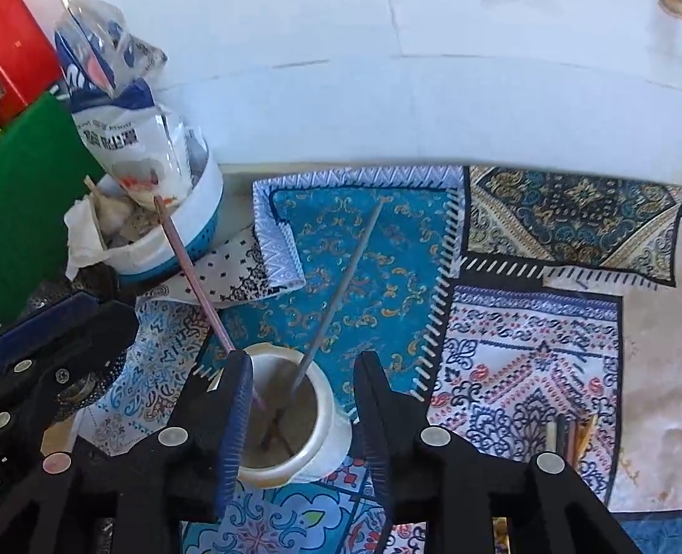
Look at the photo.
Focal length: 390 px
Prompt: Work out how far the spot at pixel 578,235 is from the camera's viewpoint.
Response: By my estimate, the spot at pixel 578,235 is 0.346 metres from the camera.

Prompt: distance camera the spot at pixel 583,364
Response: Measured from the camera, the spot at pixel 583,364 is 0.282 metres away.

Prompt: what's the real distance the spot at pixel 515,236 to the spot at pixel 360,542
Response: The estimated distance from the spot at pixel 360,542 to the spot at pixel 515,236 is 0.314 metres.

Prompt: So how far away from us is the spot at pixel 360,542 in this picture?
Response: From where the picture was taken, the spot at pixel 360,542 is about 0.250 metres away.

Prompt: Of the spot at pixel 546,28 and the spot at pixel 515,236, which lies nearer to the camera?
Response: Weighing the spot at pixel 546,28 against the spot at pixel 515,236 for camera distance, the nearer is the spot at pixel 546,28.

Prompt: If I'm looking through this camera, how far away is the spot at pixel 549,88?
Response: Measured from the camera, the spot at pixel 549,88 is 0.259 metres away.

